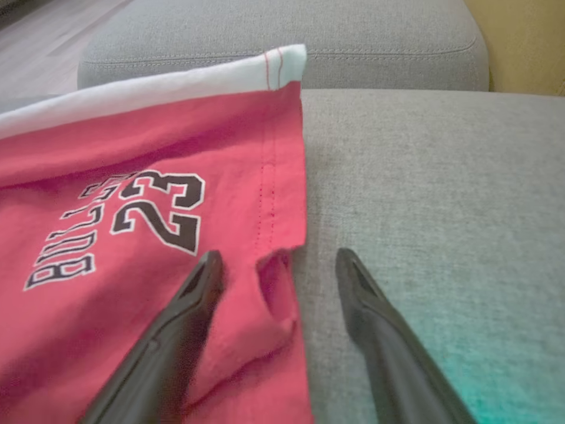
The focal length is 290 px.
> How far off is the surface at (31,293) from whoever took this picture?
About 9 cm.
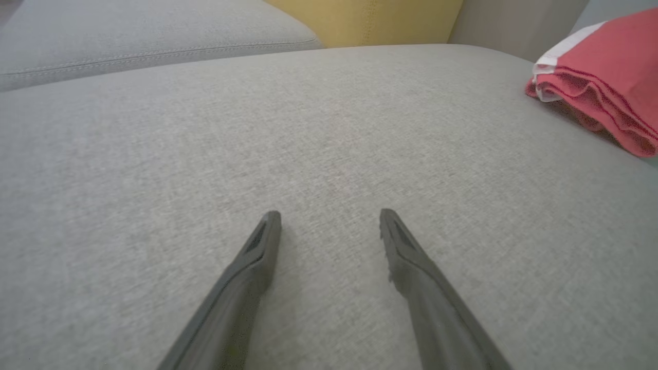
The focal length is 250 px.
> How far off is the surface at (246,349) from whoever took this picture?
About 7 cm.
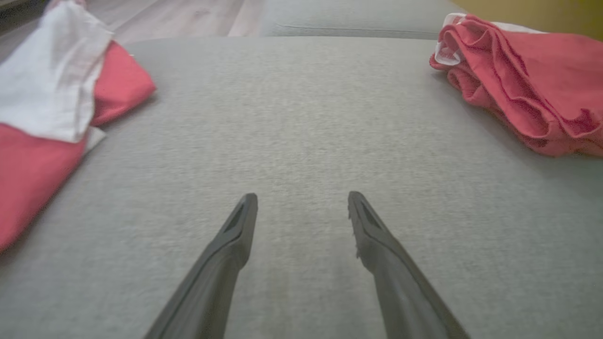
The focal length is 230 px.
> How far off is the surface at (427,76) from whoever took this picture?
About 23 cm.
